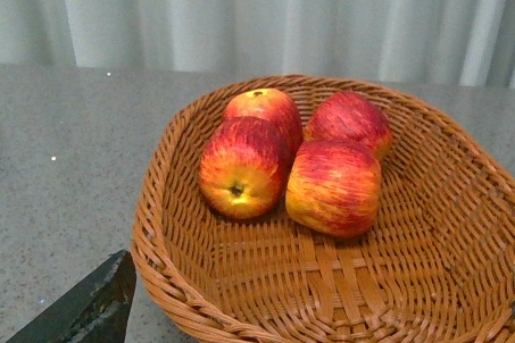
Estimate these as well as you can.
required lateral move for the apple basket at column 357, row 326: Right
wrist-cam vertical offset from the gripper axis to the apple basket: Down 140 mm
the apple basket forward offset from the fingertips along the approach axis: 99 mm
